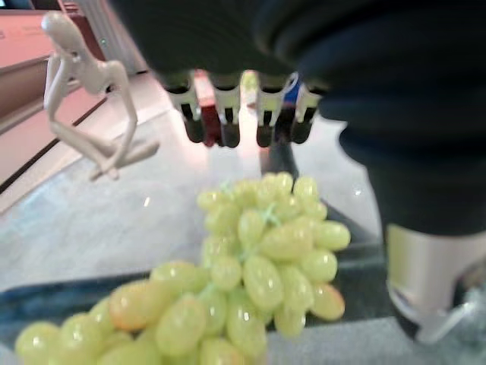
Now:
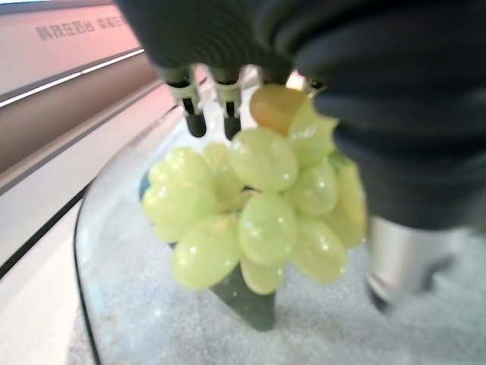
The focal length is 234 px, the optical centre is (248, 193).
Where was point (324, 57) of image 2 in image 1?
on the gripper
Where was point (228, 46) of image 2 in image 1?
on the gripper
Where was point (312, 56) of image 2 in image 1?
on the gripper
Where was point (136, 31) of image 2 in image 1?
on the gripper
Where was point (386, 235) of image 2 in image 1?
on the gripper
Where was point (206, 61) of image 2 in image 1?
on the gripper
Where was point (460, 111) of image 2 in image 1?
on the gripper
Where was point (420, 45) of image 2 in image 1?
on the gripper
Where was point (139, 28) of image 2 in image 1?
on the gripper
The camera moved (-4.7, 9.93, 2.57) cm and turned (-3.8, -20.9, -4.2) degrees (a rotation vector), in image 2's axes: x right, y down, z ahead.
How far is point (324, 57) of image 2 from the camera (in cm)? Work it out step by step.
Match in image 1: it moves with the camera, so can't triangulate
Depth ≈ 5.3 cm
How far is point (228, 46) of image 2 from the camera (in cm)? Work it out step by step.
Match in image 1: it moves with the camera, so can't triangulate
Depth ≈ 7.1 cm
